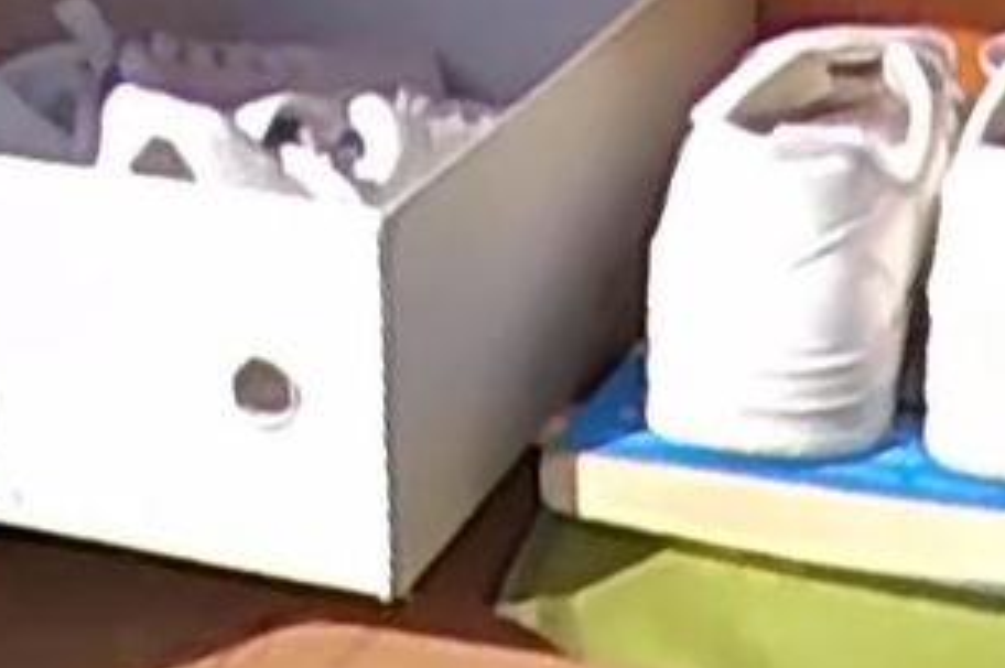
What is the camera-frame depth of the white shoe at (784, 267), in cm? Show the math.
Edge pixels: (842, 25), (747, 457)
Real size across the line of sight ≈ 11.9 cm
Apparent size = sqrt((842 - 747)^2 + (457 - 25)^2) = 442 px
Focal length ≈ 2410 px
Distance from the camera = focal length * real size / apparent size = 2410 * 11.9 / 442 = 64.9 cm
